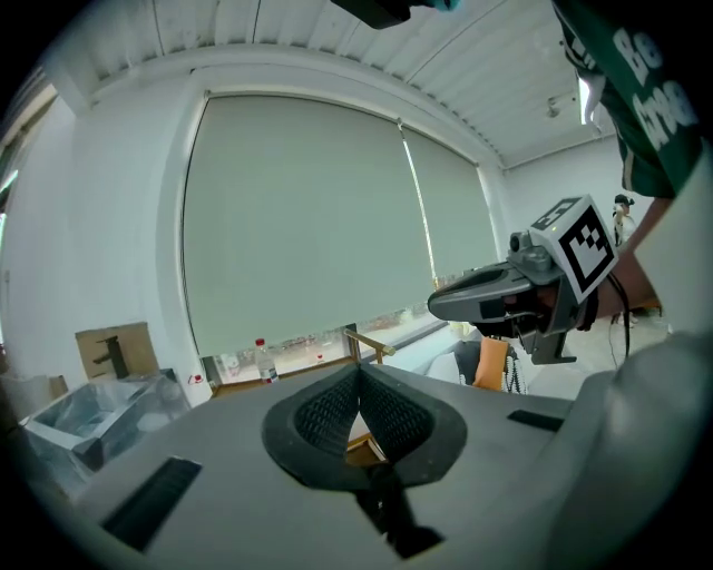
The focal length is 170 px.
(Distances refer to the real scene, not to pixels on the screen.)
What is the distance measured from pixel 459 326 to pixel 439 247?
788 millimetres

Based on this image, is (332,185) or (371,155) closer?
(332,185)

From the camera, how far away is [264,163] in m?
0.888

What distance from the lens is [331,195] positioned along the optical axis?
1.090 meters

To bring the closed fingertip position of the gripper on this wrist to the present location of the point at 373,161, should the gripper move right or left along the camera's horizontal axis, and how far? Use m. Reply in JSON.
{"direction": "right", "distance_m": 0.138}

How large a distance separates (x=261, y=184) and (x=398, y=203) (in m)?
1.064

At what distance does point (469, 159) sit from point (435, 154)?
1.131 m

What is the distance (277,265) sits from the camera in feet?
3.039

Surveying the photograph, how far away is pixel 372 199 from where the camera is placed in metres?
1.240

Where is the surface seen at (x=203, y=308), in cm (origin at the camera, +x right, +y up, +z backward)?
(-84.0, -16.3, -72.8)

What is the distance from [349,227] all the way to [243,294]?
2.597 ft

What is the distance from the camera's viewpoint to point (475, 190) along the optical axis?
214.8 centimetres

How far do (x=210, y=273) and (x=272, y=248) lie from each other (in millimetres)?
382

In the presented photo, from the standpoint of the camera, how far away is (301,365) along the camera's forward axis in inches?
43.57

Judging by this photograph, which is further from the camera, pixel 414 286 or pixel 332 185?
pixel 414 286

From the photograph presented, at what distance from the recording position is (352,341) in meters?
1.137

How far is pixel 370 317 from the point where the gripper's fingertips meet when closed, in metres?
1.102

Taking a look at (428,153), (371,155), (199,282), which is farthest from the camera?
(428,153)

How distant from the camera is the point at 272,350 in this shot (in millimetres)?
1031

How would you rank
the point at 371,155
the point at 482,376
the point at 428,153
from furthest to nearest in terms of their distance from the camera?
the point at 428,153 → the point at 371,155 → the point at 482,376

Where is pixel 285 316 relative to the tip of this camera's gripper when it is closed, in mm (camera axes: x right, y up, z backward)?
(-425, -167, -826)

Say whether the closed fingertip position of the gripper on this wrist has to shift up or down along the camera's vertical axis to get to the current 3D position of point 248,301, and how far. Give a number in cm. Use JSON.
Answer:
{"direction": "down", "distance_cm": 6.9}

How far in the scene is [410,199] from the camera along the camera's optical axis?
4.701ft

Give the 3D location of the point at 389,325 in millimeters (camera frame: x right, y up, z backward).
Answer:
(292, -415, -1461)

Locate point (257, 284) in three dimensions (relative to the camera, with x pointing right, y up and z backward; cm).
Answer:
(-55.8, -2.9, -87.3)

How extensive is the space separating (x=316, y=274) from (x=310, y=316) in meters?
0.265

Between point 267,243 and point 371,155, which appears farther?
point 371,155
